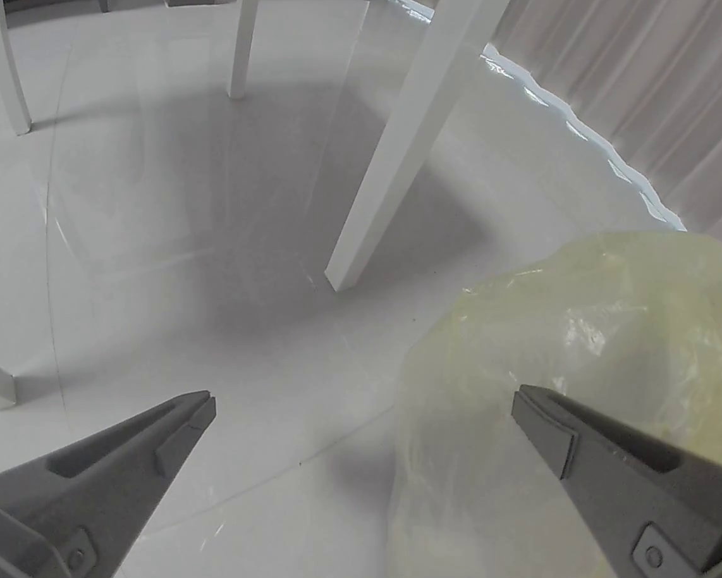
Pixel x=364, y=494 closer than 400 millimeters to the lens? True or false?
True.
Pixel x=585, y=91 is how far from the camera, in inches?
36.6
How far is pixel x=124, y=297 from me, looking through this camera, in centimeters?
26.1
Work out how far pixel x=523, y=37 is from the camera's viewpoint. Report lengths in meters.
0.993
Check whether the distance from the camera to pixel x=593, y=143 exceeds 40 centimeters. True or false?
True.
